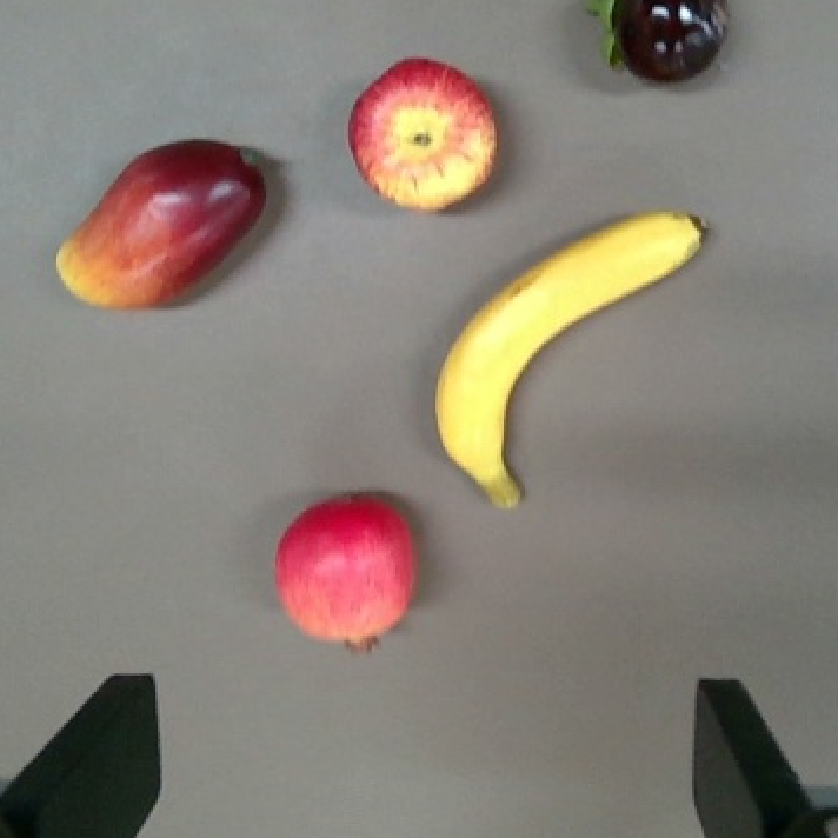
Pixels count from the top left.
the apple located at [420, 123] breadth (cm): 7.0
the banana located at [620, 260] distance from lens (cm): 47.3
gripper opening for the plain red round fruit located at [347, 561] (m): 0.077
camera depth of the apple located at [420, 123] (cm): 43.9
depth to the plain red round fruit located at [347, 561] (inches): 19.0
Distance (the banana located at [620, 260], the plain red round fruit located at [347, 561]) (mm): 213
